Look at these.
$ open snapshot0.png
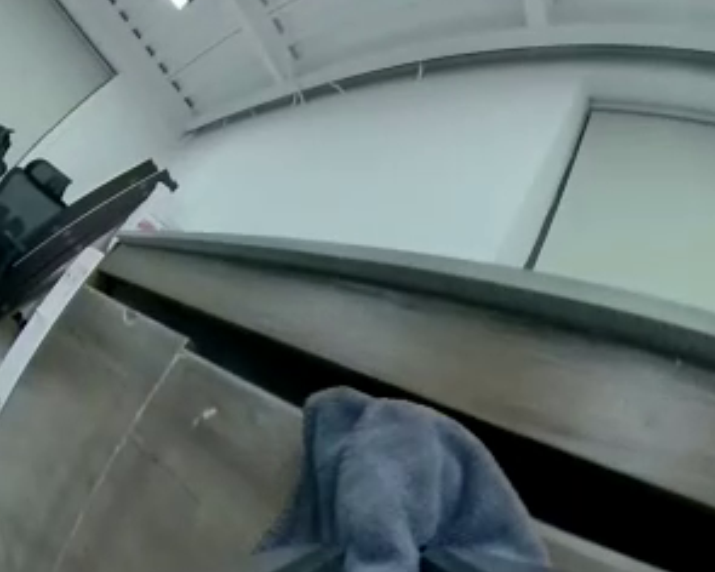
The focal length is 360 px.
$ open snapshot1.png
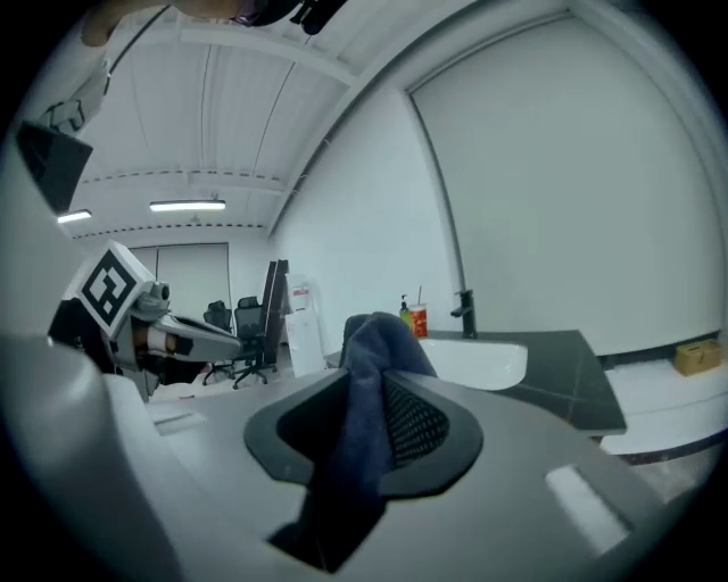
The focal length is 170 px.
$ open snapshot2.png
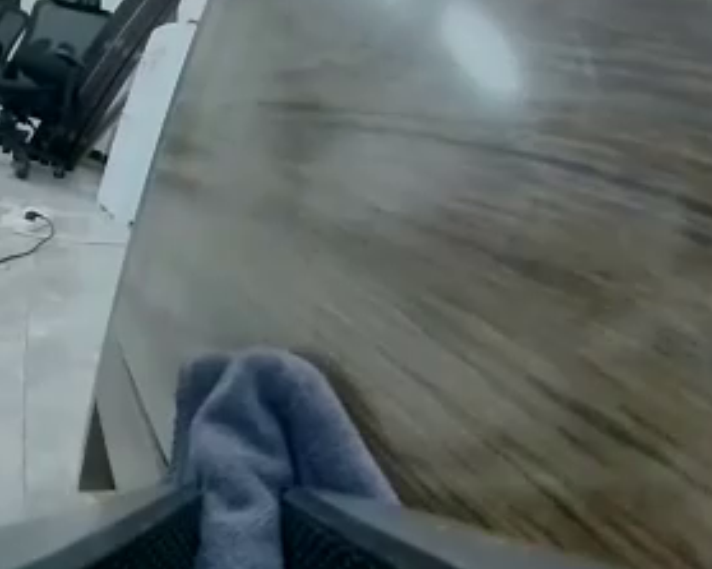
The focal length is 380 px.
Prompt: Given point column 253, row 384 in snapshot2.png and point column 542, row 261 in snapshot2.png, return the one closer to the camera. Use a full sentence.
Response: Between point column 253, row 384 in snapshot2.png and point column 542, row 261 in snapshot2.png, the one more in the foreground is point column 542, row 261 in snapshot2.png.

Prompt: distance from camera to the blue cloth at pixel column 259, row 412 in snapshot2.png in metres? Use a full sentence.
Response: The depth at the blue cloth at pixel column 259, row 412 in snapshot2.png is 0.1 metres.

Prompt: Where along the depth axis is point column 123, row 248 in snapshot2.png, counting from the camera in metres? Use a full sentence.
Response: By my estimate, point column 123, row 248 in snapshot2.png is 1.0 metres from the camera.

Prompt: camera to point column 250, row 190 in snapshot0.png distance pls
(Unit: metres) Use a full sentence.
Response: From where the picture was taken, point column 250, row 190 in snapshot0.png is about 1.9 metres away.

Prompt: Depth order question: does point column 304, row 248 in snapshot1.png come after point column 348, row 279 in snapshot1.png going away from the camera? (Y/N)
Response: Y

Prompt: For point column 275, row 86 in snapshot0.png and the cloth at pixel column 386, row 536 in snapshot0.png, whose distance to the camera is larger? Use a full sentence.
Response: Of point column 275, row 86 in snapshot0.png and the cloth at pixel column 386, row 536 in snapshot0.png, the one sitting further away is point column 275, row 86 in snapshot0.png.

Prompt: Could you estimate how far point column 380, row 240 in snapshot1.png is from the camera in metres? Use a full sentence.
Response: Point column 380, row 240 in snapshot1.png lies at roughly 1.1 metres from the camera.

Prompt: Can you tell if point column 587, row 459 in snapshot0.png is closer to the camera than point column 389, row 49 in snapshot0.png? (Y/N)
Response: Y

